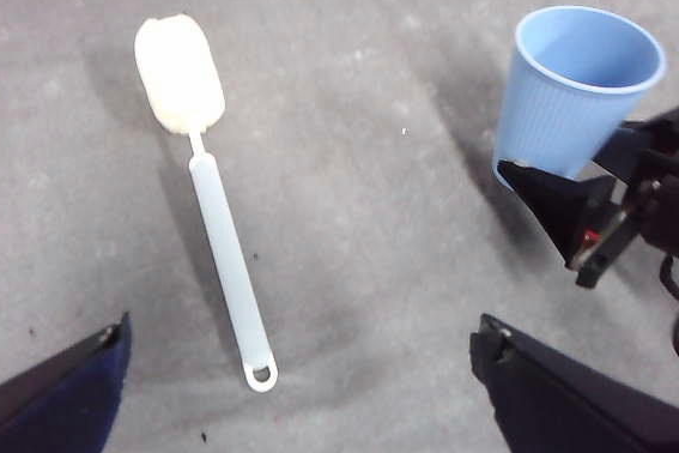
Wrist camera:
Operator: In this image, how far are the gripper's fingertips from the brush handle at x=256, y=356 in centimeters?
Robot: 21.6
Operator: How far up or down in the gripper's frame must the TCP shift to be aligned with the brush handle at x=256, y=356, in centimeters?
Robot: down: 12.4
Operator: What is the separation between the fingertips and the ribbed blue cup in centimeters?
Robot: 33.6
